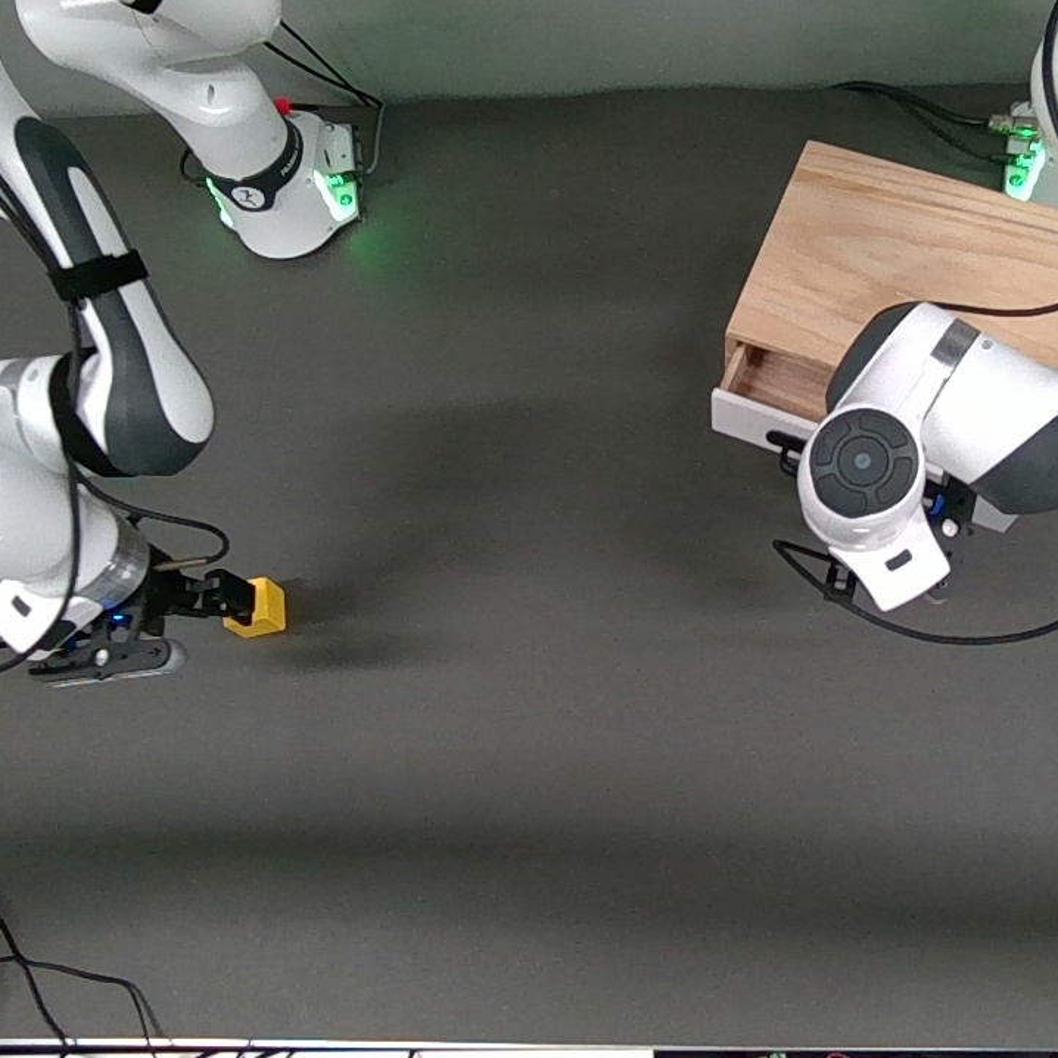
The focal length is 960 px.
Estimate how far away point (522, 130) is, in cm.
131.9
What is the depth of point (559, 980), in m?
0.954
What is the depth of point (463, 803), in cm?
101.7
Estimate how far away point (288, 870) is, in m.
0.995
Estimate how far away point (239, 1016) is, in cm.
95.3
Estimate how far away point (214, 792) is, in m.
1.023
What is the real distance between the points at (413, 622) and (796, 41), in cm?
90.4
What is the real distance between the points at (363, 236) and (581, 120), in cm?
33.6
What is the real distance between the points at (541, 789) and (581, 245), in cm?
68.2
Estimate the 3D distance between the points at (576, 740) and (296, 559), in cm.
39.3
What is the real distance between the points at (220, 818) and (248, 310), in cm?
63.5
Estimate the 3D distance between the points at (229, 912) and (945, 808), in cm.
74.3
